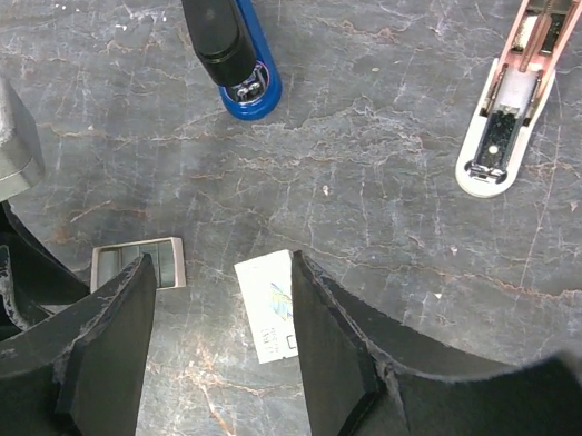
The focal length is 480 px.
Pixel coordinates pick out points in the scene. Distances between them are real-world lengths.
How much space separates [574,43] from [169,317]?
0.26m

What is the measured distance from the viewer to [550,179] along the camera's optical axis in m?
0.25

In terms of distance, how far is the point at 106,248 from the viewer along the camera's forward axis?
0.29 m

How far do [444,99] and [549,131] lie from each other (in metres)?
0.05

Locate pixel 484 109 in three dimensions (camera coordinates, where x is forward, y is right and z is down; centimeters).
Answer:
(25.3, 9.5, -5.4)

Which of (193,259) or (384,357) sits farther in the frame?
(193,259)

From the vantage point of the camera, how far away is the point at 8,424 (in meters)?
0.05

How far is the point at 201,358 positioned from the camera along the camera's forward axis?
0.27 m

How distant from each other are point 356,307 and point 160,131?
0.770 feet

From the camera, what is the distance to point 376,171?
270mm

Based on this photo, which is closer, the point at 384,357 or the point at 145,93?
the point at 384,357

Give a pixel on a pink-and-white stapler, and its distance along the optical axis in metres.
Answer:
[520, 77], 0.241 metres

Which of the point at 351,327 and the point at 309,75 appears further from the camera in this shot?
the point at 309,75

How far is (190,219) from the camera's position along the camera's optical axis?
0.29 meters

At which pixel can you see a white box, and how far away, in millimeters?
(266, 305), 255 millimeters

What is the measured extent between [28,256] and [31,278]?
1.9 cm

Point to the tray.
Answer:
[168, 265]

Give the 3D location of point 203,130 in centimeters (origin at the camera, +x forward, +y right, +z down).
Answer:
(29.7, -5.6, -5.5)

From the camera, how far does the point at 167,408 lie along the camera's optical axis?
274 mm

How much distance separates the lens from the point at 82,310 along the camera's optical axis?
0.306 feet
